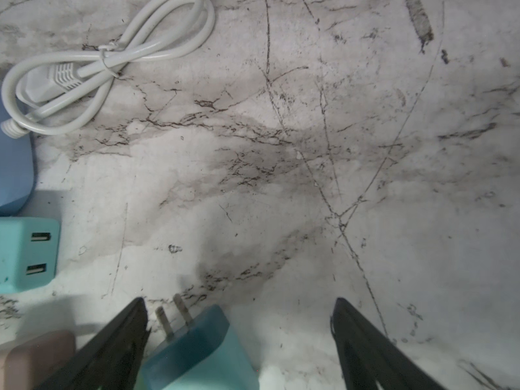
Q1. Which way, rightward or leftward in the camera's view, must the pink plug located at (23, 361) be slid to knock into the blue-green plug located at (196, 351)?
A1. Rightward

Q2. If a pointer landed on the pink plug located at (23, 361) when it was meant for the blue-green plug located at (196, 351), which direction would correct it, left or right?
A2. Right

